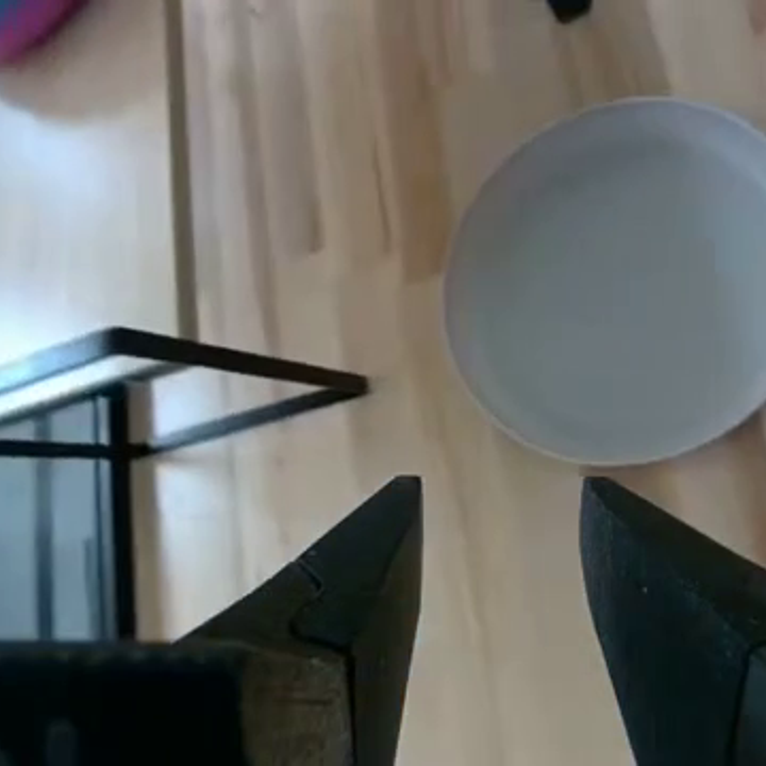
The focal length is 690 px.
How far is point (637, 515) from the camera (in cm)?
8.9
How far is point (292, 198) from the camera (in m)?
0.468
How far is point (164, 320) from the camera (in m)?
0.291
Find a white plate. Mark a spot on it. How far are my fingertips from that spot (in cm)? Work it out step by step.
Where the fingertips would meet: pixel (510, 509), depth ~ 11.0 cm
White plate: pixel (635, 288), depth ~ 35.3 cm
Forward = object depth - fingertip depth = 35.3 - 11.0 = 24.3 cm
Right of the fingertips ~ 8.6 cm
Down from the fingertips ~ -7.1 cm
Distance = sqrt(forward**2 + right**2 + down**2) = sqrt(24.3**2 + 8.6**2 + (-7.1)**2) = 26.7 cm
